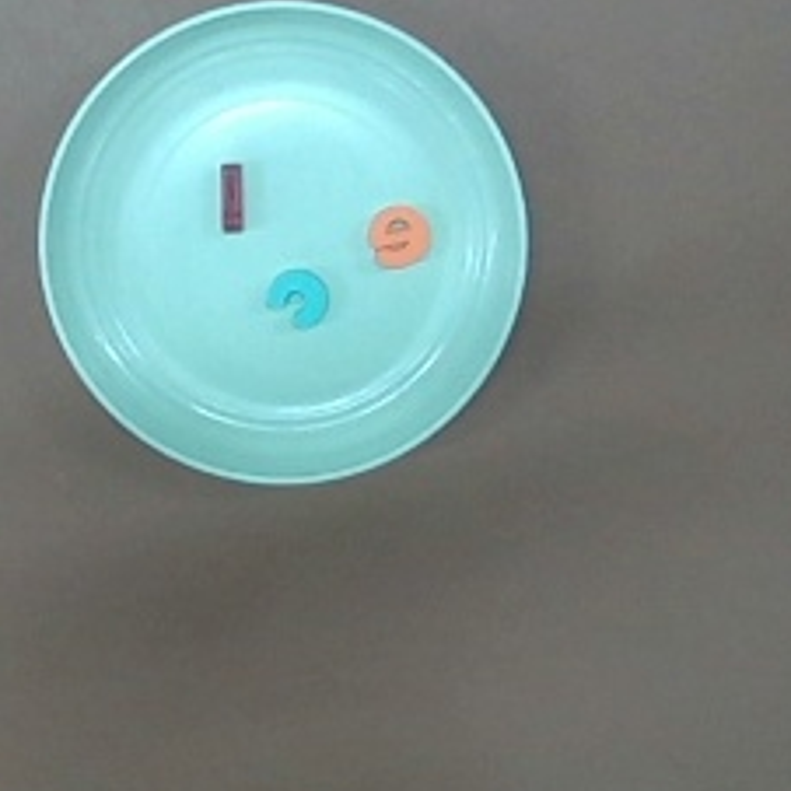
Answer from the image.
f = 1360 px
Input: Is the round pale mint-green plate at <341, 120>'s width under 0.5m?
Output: Yep
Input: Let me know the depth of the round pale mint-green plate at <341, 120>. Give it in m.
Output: 0.559
